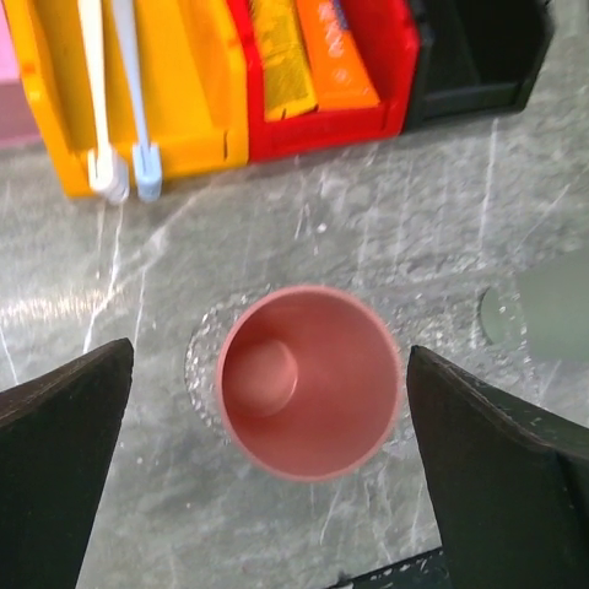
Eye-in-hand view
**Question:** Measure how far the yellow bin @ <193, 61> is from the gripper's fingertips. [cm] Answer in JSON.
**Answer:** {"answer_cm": 28.6}

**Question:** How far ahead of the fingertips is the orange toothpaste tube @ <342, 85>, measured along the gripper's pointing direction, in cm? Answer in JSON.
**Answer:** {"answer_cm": 25.0}

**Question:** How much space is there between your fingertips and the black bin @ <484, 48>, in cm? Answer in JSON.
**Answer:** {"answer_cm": 38.5}

